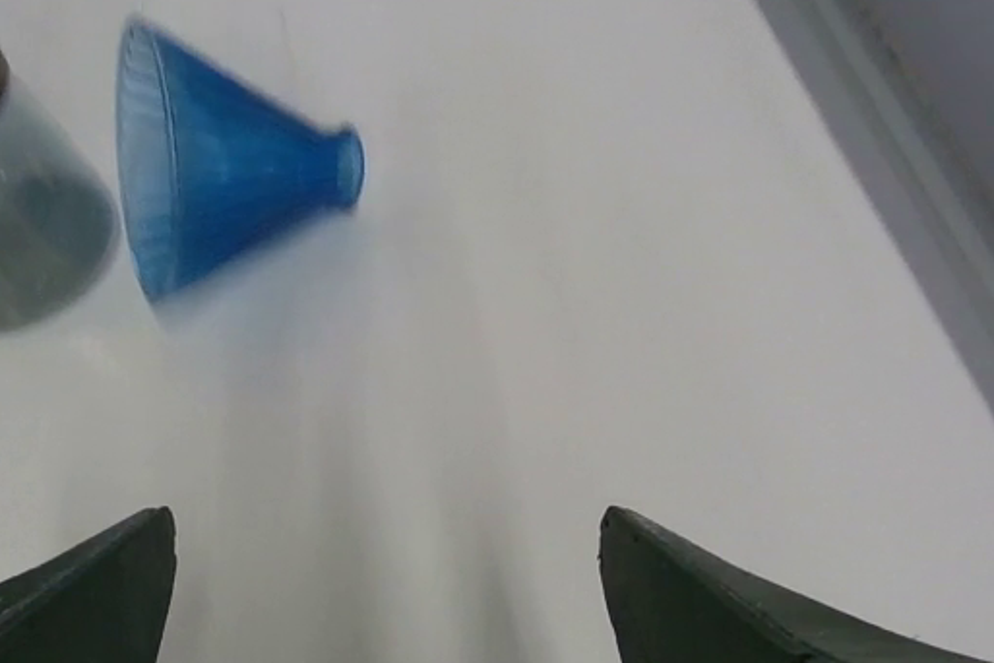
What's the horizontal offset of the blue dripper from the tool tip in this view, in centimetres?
5.5 cm left

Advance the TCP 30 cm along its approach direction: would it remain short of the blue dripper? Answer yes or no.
no

